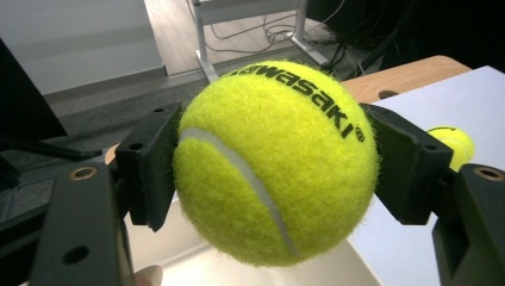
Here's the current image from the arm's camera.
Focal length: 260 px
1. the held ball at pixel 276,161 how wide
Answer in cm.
5.6 cm wide.
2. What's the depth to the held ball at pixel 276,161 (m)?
The camera is 0.055 m from the held ball at pixel 276,161.
